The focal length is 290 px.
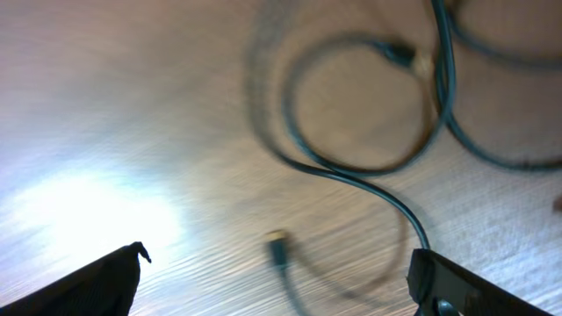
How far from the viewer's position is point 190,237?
227 millimetres

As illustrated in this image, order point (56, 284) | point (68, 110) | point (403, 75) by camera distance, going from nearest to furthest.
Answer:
point (56, 284) < point (403, 75) < point (68, 110)

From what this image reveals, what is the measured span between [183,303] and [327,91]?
205mm

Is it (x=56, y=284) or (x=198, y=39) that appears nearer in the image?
(x=56, y=284)

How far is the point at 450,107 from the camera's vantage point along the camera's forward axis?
200mm

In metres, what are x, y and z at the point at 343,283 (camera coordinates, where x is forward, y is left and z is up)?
(0.220, -0.051, -0.098)

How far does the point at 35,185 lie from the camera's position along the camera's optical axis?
0.234 meters

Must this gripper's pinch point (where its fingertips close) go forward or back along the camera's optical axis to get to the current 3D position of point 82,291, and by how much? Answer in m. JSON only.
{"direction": "back", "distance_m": 0.027}

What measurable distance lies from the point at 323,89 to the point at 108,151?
0.574 feet

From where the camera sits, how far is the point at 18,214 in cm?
23.8

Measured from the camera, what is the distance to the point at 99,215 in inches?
9.12

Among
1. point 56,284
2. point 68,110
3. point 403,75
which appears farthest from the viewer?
point 68,110

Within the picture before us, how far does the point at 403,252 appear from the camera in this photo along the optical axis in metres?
0.214

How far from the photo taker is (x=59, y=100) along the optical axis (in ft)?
0.737

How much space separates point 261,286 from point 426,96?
0.190m

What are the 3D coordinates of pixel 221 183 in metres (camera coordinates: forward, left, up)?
(0.220, 0.044, -0.021)

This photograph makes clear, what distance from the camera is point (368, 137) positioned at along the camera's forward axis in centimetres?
20.8

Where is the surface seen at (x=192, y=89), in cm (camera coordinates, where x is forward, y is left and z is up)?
(21.5, 6.5, 5.1)

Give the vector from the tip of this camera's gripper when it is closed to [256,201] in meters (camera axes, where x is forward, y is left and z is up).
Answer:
(0.125, 0.016, 0.001)

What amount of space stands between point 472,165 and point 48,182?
33.1cm

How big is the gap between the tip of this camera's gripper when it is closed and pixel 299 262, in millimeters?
136

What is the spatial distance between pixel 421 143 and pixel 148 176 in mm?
208

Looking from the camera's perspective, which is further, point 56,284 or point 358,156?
point 358,156

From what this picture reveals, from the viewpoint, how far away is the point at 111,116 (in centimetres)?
22.2

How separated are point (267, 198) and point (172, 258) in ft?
0.305

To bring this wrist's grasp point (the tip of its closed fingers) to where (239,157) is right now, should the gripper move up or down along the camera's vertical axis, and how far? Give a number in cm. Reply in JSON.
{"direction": "up", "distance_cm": 3.5}

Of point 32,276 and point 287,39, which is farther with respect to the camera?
point 32,276
